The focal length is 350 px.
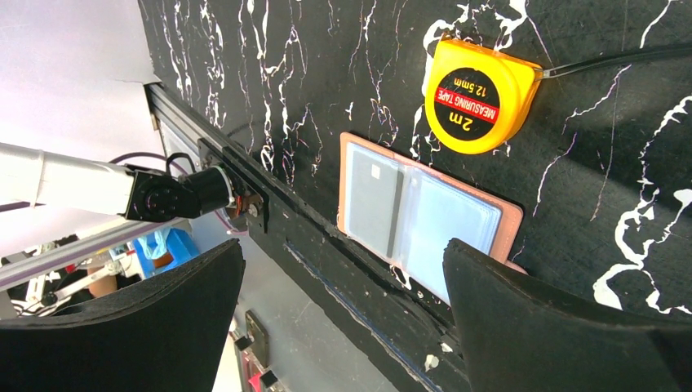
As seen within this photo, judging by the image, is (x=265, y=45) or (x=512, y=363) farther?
(x=265, y=45)

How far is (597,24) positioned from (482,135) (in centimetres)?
6.8

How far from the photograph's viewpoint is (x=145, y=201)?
1.447ft

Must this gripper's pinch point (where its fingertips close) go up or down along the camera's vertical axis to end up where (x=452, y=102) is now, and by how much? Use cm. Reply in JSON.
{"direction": "up", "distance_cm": 7.4}

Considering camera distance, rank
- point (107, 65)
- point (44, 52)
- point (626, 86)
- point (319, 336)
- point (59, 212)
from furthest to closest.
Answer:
point (59, 212) > point (107, 65) > point (44, 52) > point (319, 336) > point (626, 86)

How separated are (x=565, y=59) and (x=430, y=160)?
0.102 meters

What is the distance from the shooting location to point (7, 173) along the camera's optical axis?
0.357 m

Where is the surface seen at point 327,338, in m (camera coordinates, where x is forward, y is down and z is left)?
(0.489, 0.192, 0.026)

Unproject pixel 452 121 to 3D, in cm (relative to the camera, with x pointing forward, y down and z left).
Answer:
(20.4, -4.5, -6.1)

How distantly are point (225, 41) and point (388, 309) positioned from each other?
349mm

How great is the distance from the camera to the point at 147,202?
441 millimetres

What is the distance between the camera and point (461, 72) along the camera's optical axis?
18.9 cm

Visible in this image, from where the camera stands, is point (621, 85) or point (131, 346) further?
point (621, 85)

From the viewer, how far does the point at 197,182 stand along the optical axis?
1.608ft

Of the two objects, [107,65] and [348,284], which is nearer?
[348,284]

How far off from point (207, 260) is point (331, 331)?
390 mm

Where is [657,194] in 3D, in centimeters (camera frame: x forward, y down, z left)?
(16.2, -0.2, -14.4)

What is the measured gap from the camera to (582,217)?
0.190 metres

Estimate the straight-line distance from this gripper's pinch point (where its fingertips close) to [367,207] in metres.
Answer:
0.162

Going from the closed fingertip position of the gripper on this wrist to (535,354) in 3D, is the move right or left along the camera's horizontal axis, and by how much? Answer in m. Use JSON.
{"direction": "right", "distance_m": 0.043}

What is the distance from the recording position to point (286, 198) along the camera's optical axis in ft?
1.453

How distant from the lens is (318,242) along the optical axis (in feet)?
1.373

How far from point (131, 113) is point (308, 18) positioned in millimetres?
551

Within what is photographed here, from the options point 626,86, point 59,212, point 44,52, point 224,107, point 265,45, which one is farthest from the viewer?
point 59,212

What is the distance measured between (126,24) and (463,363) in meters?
0.713

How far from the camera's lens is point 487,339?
0.102 metres

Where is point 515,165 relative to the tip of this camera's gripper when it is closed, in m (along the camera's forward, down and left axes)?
(0.058, -0.039, -0.101)
